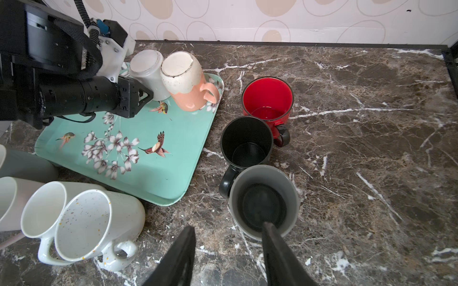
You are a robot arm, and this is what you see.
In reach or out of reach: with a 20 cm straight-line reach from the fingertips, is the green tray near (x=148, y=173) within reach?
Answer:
No.
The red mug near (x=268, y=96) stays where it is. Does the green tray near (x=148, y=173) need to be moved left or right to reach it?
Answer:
Right.
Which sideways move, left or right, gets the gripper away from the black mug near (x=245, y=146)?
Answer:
Left.
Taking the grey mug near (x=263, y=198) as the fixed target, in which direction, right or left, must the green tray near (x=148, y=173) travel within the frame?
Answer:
Right.
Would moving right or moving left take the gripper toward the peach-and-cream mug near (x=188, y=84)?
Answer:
Left.
